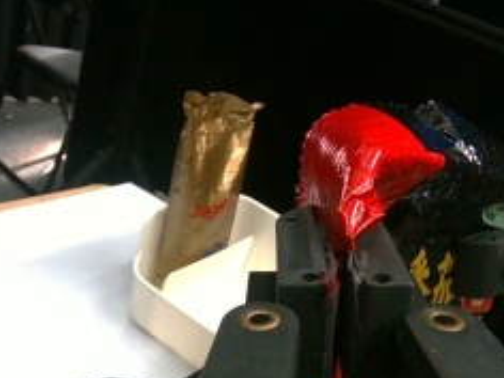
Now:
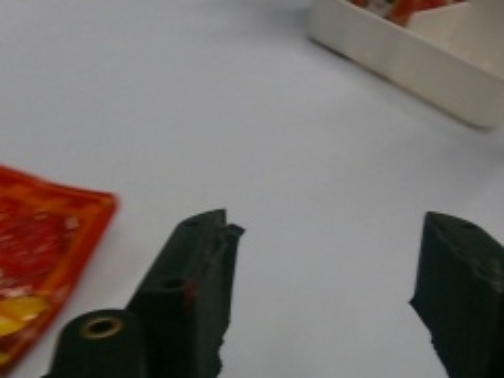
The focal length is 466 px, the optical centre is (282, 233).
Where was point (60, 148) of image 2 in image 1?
out of view
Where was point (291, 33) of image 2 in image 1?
[110, 310]
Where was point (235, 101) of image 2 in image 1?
out of view
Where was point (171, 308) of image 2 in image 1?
on the gripper
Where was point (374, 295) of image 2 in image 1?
out of view
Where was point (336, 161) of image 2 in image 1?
out of view
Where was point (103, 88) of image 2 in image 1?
out of view
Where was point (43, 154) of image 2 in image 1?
out of view
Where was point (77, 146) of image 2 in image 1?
out of view
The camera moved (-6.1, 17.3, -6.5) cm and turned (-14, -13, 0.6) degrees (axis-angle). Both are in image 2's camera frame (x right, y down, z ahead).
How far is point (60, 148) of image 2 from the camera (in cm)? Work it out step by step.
In image 1: out of view, so can't triangulate
Depth by eye ≈ 27.1 cm
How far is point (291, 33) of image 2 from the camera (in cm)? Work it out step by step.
In image 1: (110, 310)
Lens distortion: small
Corrected for the turn = (110, 310) rotated by (14, 13, -0.6) degrees = (224, 195)
Disparity in y = 195 - 33 = 162 px
Pixels from centre = 195 - 233 = -38 px
Depth = (focal length × move down - pixels from centre × move ahead) / disparity = (466 × 17.3 - (-38) × (-6.5)) / 162 = (8061.8 - 247) / 162 = 7814.8 / 162 = 48.2 cm
